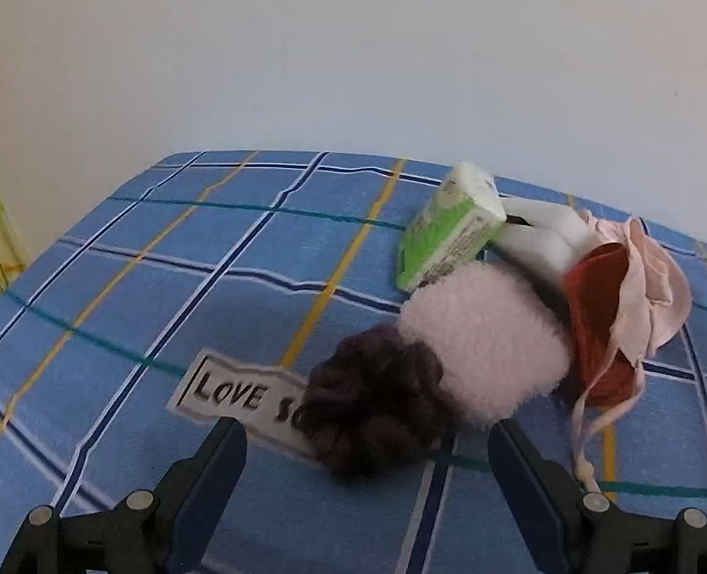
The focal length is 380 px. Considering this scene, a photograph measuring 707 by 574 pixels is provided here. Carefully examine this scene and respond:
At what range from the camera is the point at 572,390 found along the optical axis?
146mm

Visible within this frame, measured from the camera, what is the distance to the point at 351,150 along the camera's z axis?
1.196 ft

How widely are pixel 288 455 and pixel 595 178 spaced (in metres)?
0.338

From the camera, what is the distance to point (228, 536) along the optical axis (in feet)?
0.373

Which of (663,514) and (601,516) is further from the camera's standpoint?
(663,514)

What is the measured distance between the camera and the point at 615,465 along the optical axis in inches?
4.92

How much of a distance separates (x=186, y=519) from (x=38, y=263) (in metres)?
0.305

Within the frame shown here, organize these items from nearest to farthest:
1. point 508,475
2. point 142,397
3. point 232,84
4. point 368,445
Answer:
point 508,475
point 368,445
point 142,397
point 232,84

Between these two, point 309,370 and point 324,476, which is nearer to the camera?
point 324,476

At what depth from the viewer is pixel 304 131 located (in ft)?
1.206

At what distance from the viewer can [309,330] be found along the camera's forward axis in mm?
191

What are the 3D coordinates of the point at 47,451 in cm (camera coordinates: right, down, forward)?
(-15.1, 7.6, 13.1)

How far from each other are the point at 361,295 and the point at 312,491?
111 mm

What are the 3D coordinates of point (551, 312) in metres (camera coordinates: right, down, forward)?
(0.082, 0.010, 0.145)

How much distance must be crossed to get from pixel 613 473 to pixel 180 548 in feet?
0.534

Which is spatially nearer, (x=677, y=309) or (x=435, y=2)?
(x=677, y=309)

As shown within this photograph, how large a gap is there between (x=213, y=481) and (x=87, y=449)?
0.358 feet

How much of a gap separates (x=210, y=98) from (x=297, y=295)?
29.6cm

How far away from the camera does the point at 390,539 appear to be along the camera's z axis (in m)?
0.114

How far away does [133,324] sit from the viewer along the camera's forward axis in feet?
0.641

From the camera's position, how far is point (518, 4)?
226mm

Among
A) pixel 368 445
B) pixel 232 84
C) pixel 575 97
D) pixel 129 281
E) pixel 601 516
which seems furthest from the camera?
pixel 232 84

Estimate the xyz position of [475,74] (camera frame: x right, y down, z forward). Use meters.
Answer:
(0.102, -0.183, 0.280)
